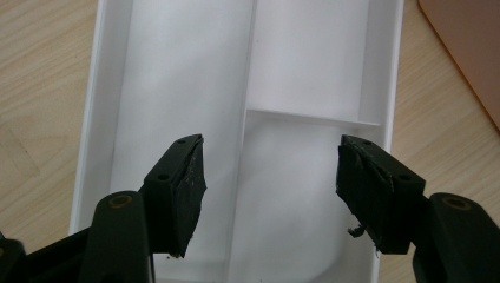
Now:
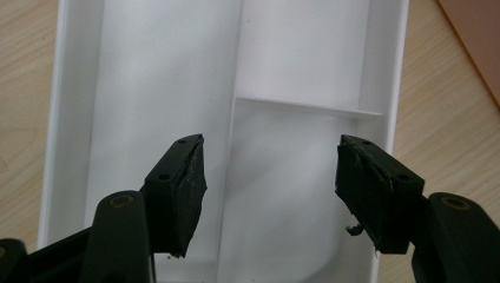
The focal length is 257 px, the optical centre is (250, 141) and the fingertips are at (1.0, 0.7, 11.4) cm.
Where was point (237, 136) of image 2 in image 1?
[247, 146]
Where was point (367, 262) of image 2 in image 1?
[368, 263]
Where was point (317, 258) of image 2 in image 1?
[322, 261]
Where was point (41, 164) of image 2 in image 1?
[72, 167]
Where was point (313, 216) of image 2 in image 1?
[317, 219]
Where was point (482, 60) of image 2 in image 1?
[473, 76]
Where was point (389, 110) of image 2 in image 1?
[386, 120]
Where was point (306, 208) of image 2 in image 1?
[310, 211]
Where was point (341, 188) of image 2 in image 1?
[342, 188]
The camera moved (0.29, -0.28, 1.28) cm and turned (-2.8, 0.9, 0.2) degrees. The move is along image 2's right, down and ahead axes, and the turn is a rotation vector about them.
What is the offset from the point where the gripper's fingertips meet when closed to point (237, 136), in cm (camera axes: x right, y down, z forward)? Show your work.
Same point in image 1: (247, 146)
Lens distortion: small
Corrected for the turn = (247, 146) rotated by (2.8, -0.9, -0.2) degrees = (243, 133)
Disparity in x = 243 - 237 = 6 px, too small to triangulate
Depth by eye: about 14.6 cm
Right of the camera = (x - centre x) * depth / focal length = (237 - 250) * 14.6 / 257 = -0.7 cm
Down from the camera = (y - centre y) * depth / focal length = (136 - 141) * 14.6 / 257 = -0.3 cm
From the fingertips = (right, down, depth) - fingertips = (-0.7, -0.3, 14.6) - (1.0, 0.7, 11.4) = (-1.7, -1.0, 3.2) cm
Between the fingers? no
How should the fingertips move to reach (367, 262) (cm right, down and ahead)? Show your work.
Same point in image 1: (368, 263)
Lens distortion: small
Corrected for the turn = (368, 263) rotated by (2.8, -0.9, -0.2) degrees = (361, 247)
Disparity in y = 247 - 262 = -15 px
Pixels from centre = 247 - 141 = 106 px
Depth = (focal length * move down - pixels from centre * move ahead) / disparity = (257 * (-0.28) - 106 * 1.28) / (-15) = (-71.96 - 135.68) / (-15) = -207.64 / (-15) = 13.8 cm
Right of the camera = (x - centre x) * depth / focal length = (367 - 250) * 13.8 / 257 = 6.3 cm
Down from the camera = (y - centre y) * depth / focal length = (262 - 141) * 13.8 / 257 = 6.5 cm
From the fingertips = (right, down, depth) - fingertips = (6.3, 6.5, 13.8) - (1.0, 0.7, 11.4) = (5.3, 5.8, 2.4) cm
Between the fingers? no
